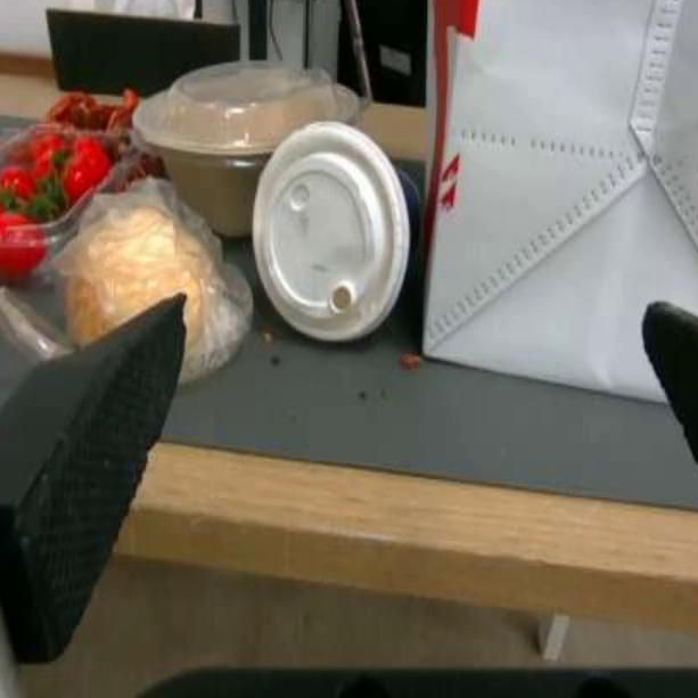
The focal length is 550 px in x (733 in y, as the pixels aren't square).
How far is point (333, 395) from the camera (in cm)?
28.7
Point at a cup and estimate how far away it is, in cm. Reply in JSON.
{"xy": [334, 231], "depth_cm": 29.7}
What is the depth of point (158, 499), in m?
0.226
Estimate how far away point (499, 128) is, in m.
0.267
